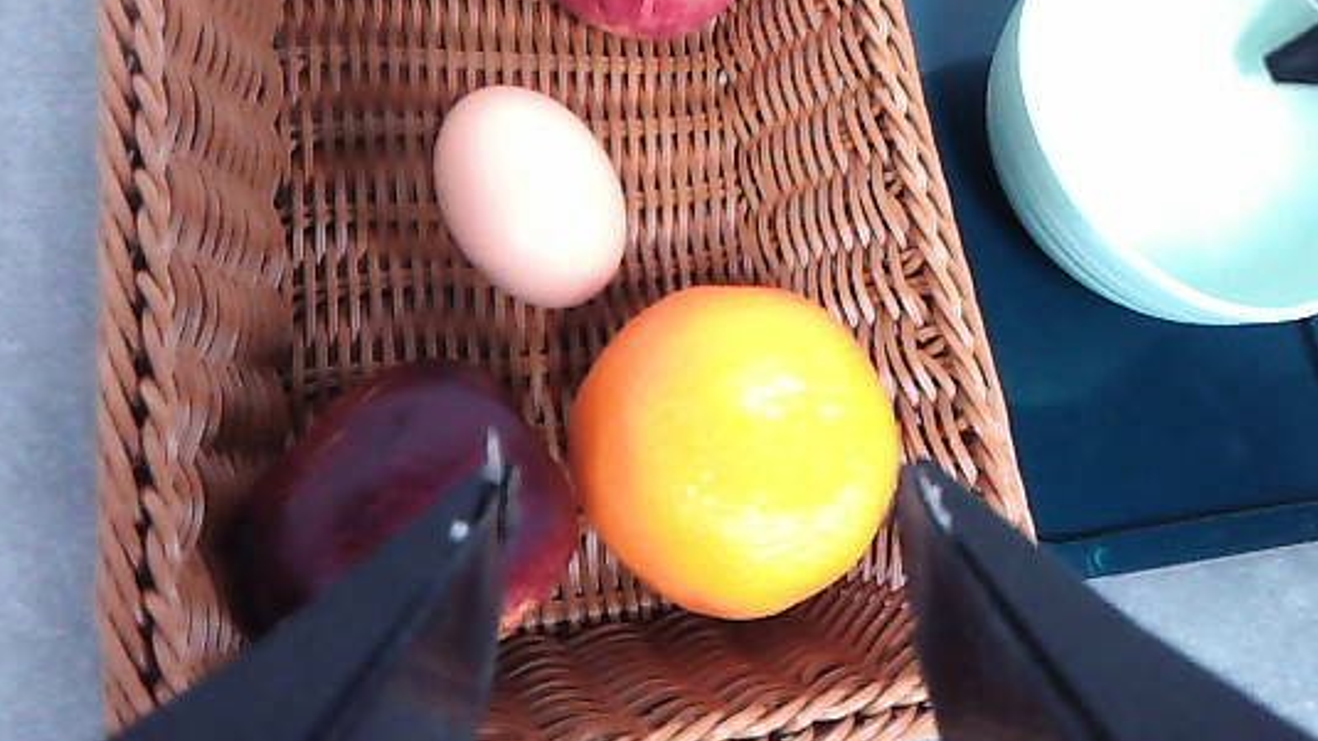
Jaw opening for the orange?
(1) 74 mm (2) 49 mm
1

From this photo, how wide is the egg?
(1) 220 mm (2) 58 mm (3) 113 mm
2

Give me the depth of the orange.
(1) 653 mm (2) 400 mm (3) 150 mm (4) 245 mm
4

Estimate the distance from the camera to the basket.
(1) 158 mm (2) 492 mm (3) 279 mm
3

Taking depth into account, what's the distance between the orange at column 732, row 439 and the basket at column 279, row 259?
(1) 123 mm (2) 50 mm (3) 78 mm (4) 32 mm
1

